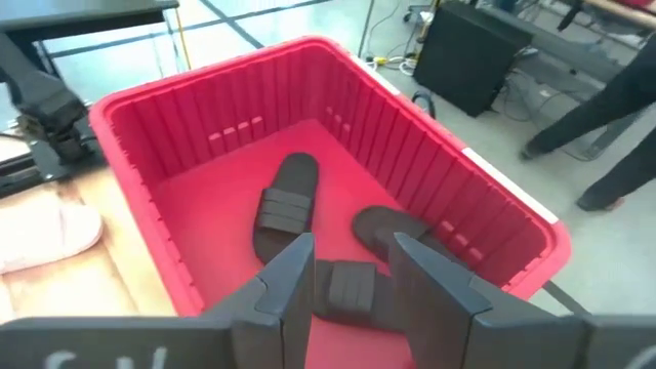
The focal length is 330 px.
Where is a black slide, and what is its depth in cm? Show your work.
Location: (283, 220)
Opposite edges: (260, 204), (311, 212)
Size in the image = sqrt((311 - 260)^2 + (212 - 204)^2) = 52 px
Physical size: about 9.1 cm
Distance = focal length * physical size / size in the image = 330 * 9.1 / 52 = 57.8 cm
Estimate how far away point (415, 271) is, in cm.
8.4
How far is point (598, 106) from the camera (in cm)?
167.7
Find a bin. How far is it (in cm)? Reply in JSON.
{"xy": [199, 131], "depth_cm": 63.2}
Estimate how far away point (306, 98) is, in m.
0.749
